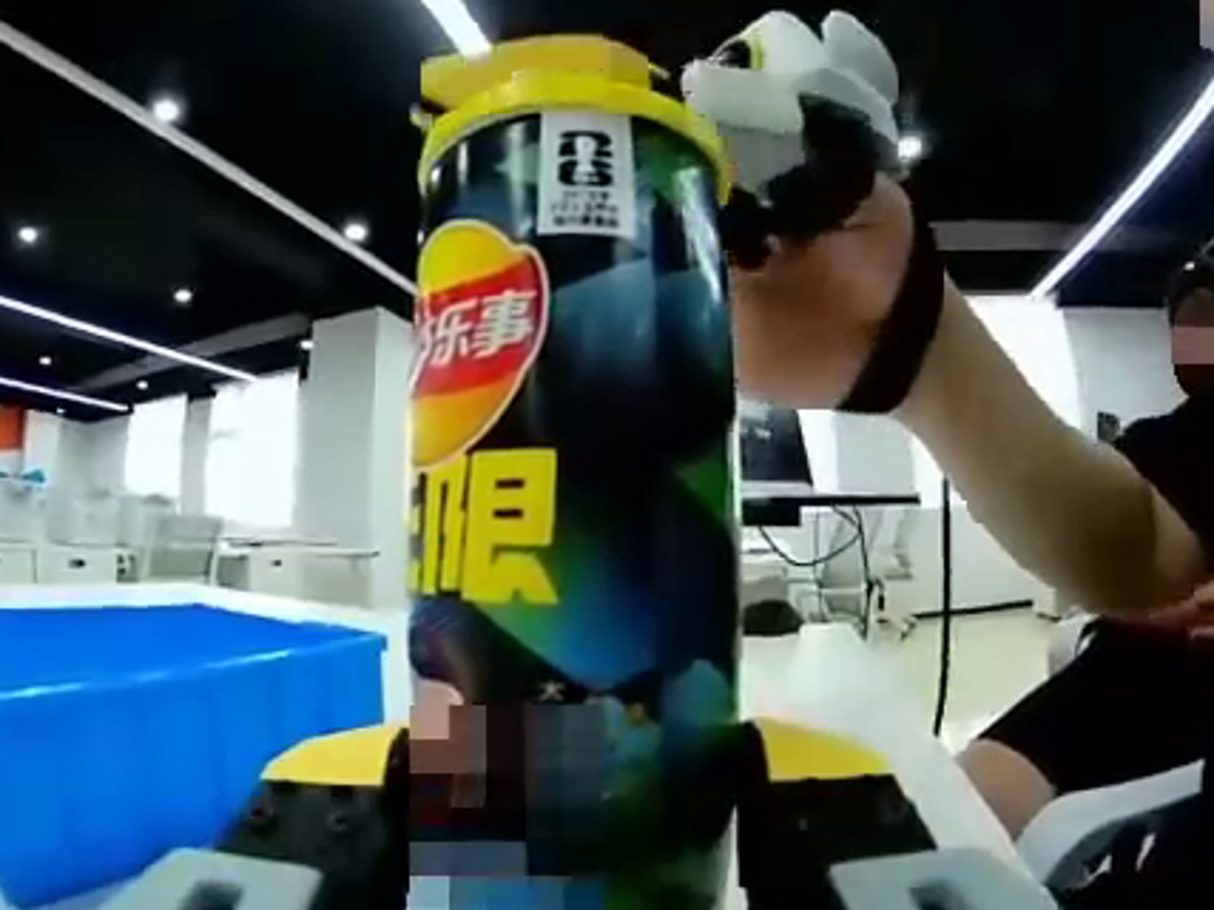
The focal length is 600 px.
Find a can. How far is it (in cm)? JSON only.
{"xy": [572, 362], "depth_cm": 9.0}
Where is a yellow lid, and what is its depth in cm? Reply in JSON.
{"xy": [572, 89], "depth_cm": 9.6}
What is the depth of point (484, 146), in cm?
9.7
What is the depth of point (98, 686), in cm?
12.8
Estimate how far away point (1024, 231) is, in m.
3.14
